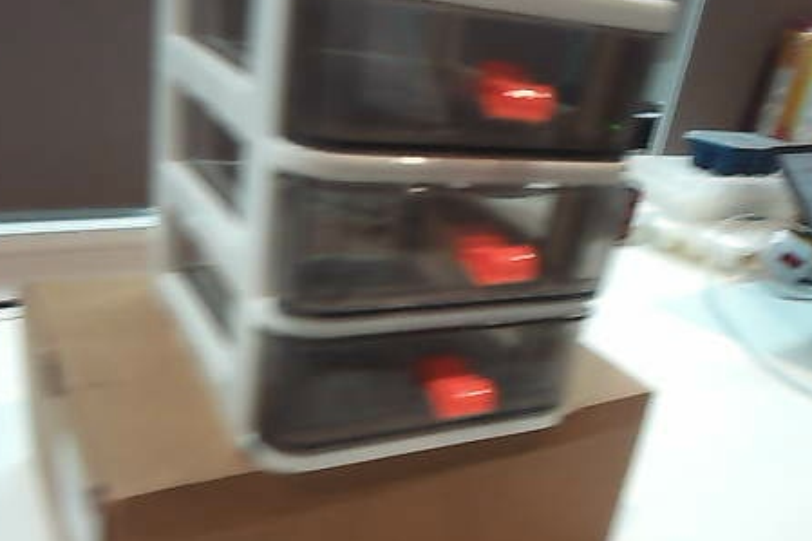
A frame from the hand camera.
The drawer at (x=386, y=71): how wide, in centimetres? Answer: 4.0
What's the camera's distance to the drawer at (x=386, y=71), in centimetres? Answer: 23.5
